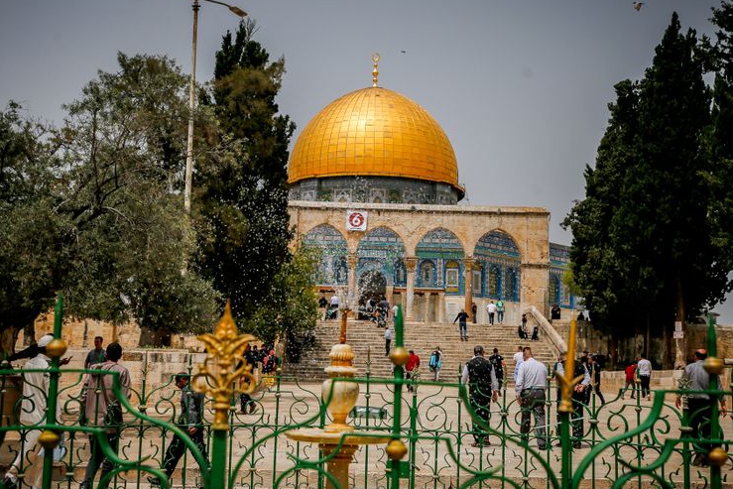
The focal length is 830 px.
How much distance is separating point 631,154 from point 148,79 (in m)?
14.6

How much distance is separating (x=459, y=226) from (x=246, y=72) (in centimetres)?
1909

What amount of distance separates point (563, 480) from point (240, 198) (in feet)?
58.8

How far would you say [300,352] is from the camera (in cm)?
2464

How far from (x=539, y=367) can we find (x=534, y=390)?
304 millimetres

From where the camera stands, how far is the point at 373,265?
122ft

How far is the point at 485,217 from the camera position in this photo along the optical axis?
124 feet

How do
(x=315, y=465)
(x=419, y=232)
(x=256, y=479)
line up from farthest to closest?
(x=419, y=232) > (x=256, y=479) > (x=315, y=465)

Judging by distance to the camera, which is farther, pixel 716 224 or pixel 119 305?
pixel 716 224

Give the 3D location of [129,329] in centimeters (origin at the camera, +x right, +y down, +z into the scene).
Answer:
(-804, 289, 2791)

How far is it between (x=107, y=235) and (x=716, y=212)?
12.1 metres

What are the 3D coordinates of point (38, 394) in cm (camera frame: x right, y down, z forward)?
(-300, 137, 749)

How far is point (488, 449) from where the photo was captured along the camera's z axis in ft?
33.7

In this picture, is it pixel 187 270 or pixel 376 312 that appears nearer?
pixel 187 270

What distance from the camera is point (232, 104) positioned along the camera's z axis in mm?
20309

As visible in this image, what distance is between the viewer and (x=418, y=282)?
122 ft

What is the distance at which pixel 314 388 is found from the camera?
20897 mm

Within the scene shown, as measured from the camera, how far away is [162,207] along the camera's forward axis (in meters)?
11.8

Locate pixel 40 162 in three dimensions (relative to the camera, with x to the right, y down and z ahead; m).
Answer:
(-4.61, -1.16, 11.64)

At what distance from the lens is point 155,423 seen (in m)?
2.38

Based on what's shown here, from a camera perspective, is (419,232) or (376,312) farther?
(419,232)

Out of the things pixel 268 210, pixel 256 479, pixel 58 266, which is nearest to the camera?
pixel 256 479

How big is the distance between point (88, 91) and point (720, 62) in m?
12.2
